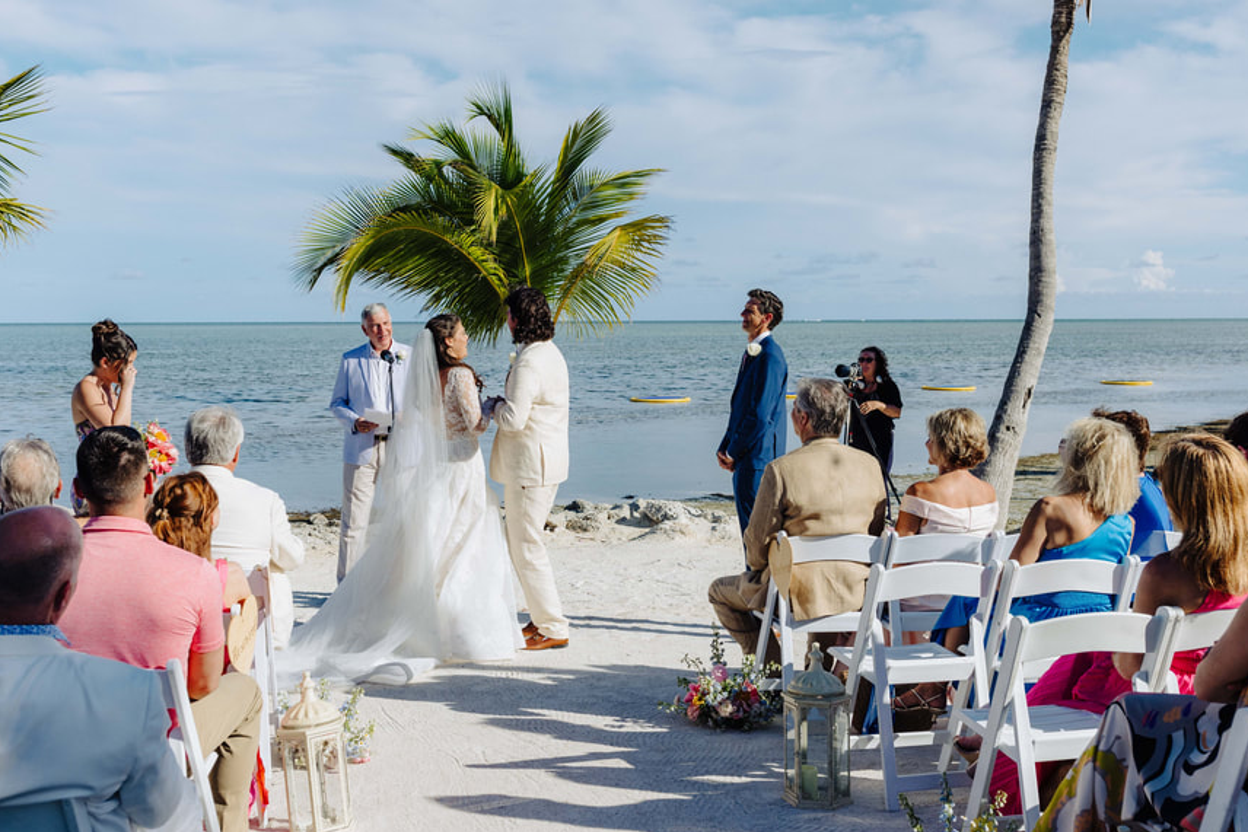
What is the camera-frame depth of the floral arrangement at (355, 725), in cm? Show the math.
Edges: (355, 685), (364, 763)
Actual size across the line of sight ≈ 35.3 cm
Apparent size = √((364 - 355)² + (763 - 685)²) = 79 px
Focal length ≈ 1080 px
Distance = focal length · actual size / apparent size = 1080 · 35.3 / 79 = 482.6 cm
